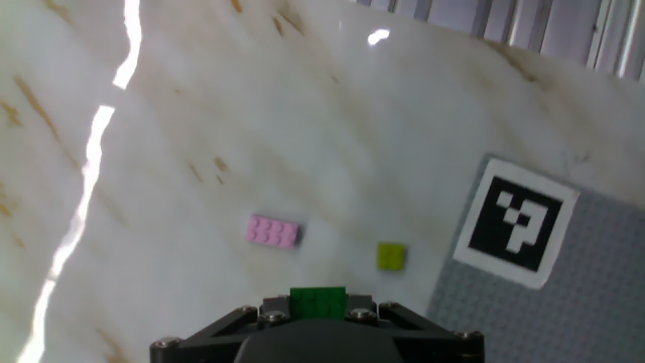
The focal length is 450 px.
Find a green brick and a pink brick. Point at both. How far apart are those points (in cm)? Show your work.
Green brick: pixel (390, 252), depth ≈ 30.7 cm
Pink brick: pixel (272, 232), depth ≈ 29.9 cm
Offset in the image plane ≈ 8.0 cm
Depth offset = 30.7 - 29.9 = 0.8 cm
Distance = sqrt(offset in the image plane^2 + depth offset^2) = sqrt(8.0^2 + 0.8^2) = 8.0 cm
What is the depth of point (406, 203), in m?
0.31
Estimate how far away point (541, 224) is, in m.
0.31
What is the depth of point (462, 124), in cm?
31.2
